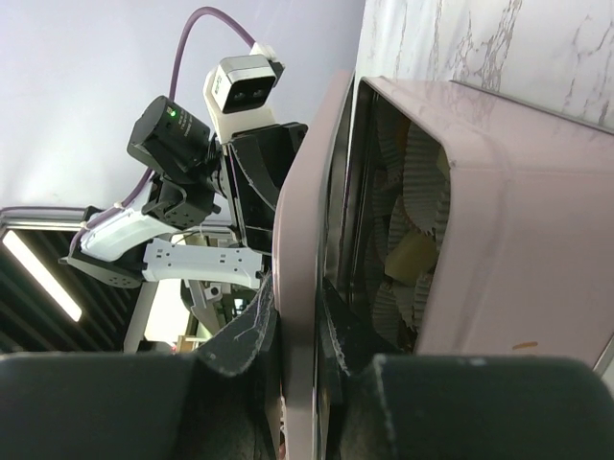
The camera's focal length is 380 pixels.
By how much does the camera's distance to the spot at 53,93 exceed its distance to the spot at 567,90?
[1] 1012mm [2] 619mm
2
By how much does the camera's distance to the spot at 167,334 exceed its distance to the spot at 257,265?
[1] 3551mm [2] 6686mm [3] 1886mm
1
By how much does the camera's distance to the spot at 172,301 exceed its distance to the spot at 52,256?
[1] 2089mm [2] 1211mm
2
What's the depth to the spot at 550,69?
[1] 68mm [2] 142mm [3] 33mm [4] 16mm
2
Calculate the distance from the spot at 257,265 to the spot at 550,69.
[1] 306mm [2] 543mm
2
